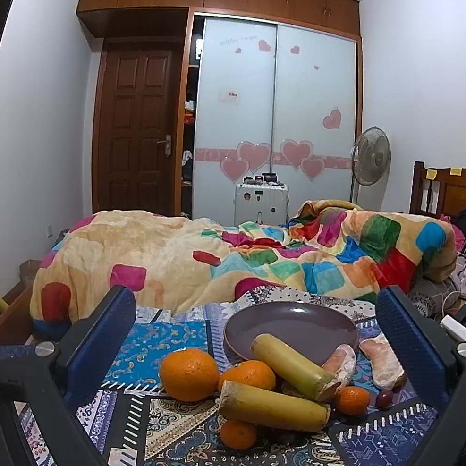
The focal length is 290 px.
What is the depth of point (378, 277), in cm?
75.0
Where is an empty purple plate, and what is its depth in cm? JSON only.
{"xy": [290, 326], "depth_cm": 43.6}
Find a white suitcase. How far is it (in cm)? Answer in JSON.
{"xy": [259, 203], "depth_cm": 196.3}
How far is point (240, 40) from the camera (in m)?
2.121
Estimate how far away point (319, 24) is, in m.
2.197
